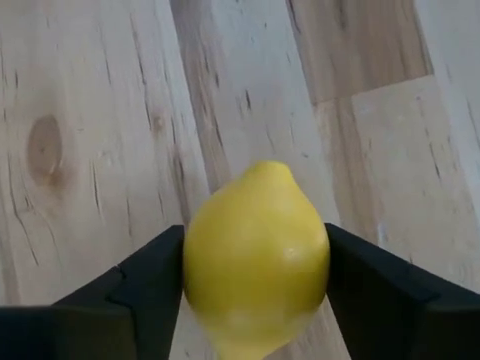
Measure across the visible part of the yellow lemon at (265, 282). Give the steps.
Actual size ≈ 4.6 cm
Opposite edges: (219, 189), (294, 339)
Size in the image = sqrt((294 - 219)^2 + (339 - 189)^2) = 168 px
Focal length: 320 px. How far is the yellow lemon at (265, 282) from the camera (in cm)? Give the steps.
Distance = focal length * actual size / size in the image = 320 * 4.6 / 168 = 8.8 cm
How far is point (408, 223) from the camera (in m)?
0.112
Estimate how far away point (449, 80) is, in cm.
11.3
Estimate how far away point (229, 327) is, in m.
0.083
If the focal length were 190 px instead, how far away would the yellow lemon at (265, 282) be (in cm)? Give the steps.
Distance = focal length * actual size / size in the image = 190 * 4.6 / 168 = 5.2 cm
